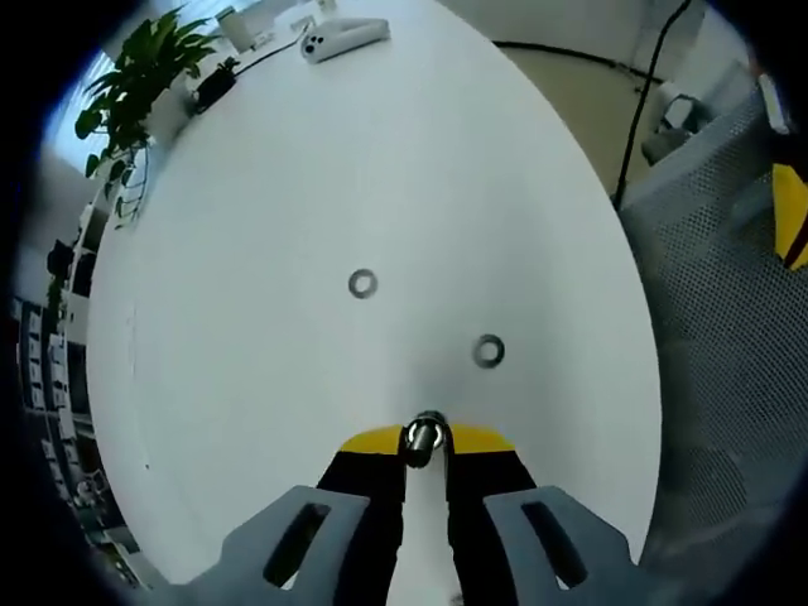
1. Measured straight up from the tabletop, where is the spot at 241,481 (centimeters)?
0.0 cm
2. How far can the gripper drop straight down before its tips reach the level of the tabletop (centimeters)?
2.6 cm
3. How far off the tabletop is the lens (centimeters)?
15.6 cm
